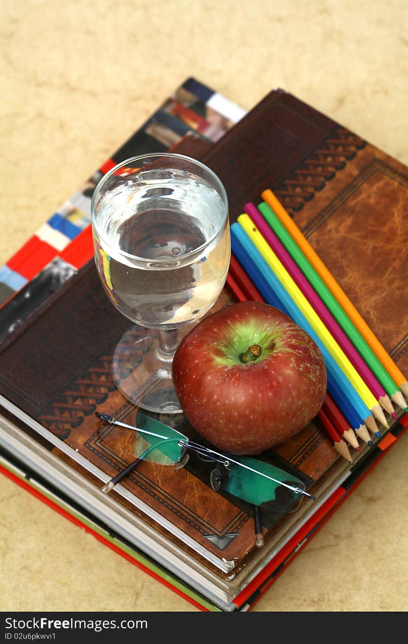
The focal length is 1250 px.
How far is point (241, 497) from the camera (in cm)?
66.1
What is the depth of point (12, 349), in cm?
70.5
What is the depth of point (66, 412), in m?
0.69
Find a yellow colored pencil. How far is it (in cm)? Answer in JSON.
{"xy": [311, 317], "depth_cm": 70.4}
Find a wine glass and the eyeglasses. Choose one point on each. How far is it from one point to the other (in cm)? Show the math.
Wine glass: pixel (158, 262), depth ≈ 61.0 cm
Eyeglasses: pixel (224, 474), depth ≈ 66.8 cm
Gap across the image ≈ 11.5 cm
Depth gap = 66.8 − 61.0 = 5.8 cm
Distance = √(gap across the image² + depth gap²) = √(11.5² + 5.8²) = 12.9 cm
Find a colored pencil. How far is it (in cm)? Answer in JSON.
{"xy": [320, 308], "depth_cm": 70.8}
